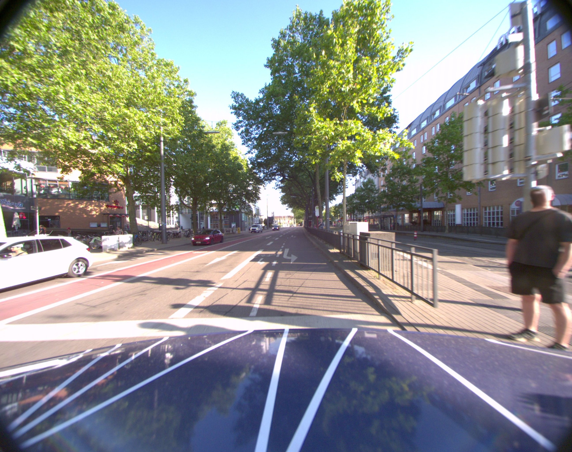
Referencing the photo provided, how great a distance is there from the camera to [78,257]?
6.88m

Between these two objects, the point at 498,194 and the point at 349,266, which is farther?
the point at 498,194

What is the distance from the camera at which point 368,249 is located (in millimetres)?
5513

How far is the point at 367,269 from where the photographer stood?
5.78 m

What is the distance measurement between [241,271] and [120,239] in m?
11.5

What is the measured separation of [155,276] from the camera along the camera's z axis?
712cm

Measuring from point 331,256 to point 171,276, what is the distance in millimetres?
6441

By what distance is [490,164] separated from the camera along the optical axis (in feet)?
11.1

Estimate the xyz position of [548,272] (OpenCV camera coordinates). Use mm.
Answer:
(2712, 460, 2085)

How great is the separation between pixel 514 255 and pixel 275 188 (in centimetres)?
3078

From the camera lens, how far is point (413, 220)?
47450mm

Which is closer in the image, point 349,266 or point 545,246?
point 545,246

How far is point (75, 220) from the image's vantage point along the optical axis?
34541mm

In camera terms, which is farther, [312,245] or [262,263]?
[312,245]

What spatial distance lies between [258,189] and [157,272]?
37296mm

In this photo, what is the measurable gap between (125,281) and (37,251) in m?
2.36

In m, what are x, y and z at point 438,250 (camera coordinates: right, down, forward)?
(8.56, 1.28, 11.38)

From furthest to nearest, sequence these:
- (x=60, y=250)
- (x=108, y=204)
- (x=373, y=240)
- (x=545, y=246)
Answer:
(x=108, y=204) → (x=60, y=250) → (x=373, y=240) → (x=545, y=246)

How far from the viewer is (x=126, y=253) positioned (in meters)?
13.0

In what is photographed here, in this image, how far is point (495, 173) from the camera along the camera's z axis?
337 centimetres

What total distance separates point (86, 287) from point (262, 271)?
531cm

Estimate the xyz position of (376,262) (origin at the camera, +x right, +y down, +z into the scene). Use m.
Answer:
(2.25, 0.85, 5.05)

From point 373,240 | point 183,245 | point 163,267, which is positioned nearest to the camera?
point 373,240
